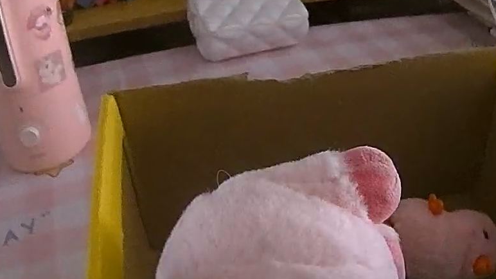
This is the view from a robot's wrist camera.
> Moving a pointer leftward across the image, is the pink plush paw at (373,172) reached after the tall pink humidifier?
no
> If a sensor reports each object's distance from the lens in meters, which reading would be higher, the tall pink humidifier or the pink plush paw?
the tall pink humidifier
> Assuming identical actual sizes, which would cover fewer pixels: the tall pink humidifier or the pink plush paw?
the tall pink humidifier
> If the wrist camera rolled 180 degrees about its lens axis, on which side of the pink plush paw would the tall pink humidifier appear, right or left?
right
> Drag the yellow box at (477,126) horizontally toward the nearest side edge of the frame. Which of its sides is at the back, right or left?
left
